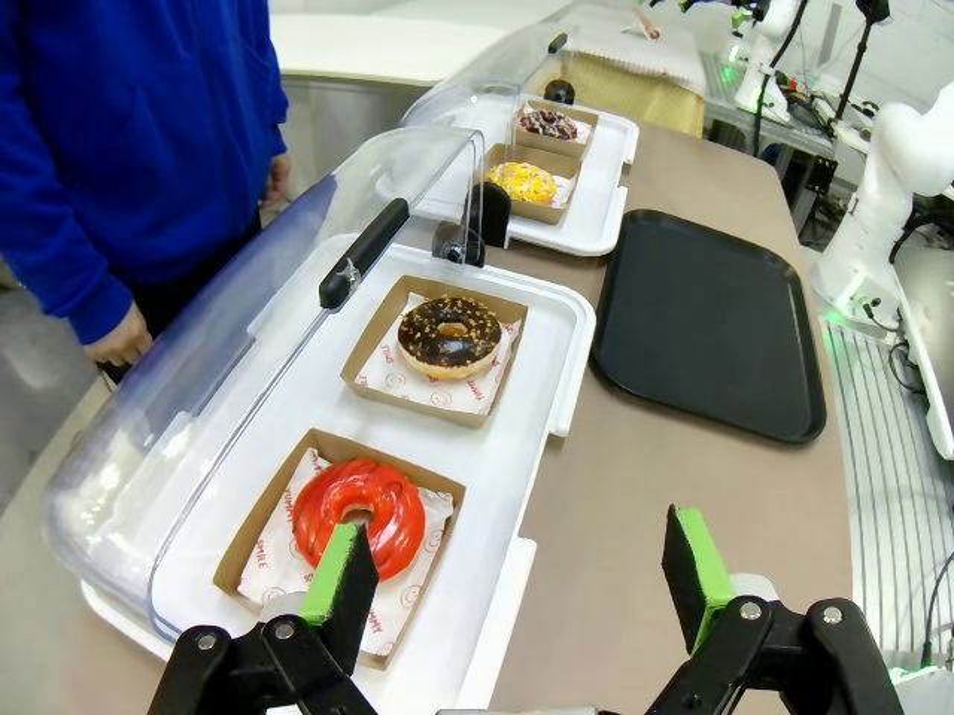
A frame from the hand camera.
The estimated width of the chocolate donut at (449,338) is 9 centimetres.
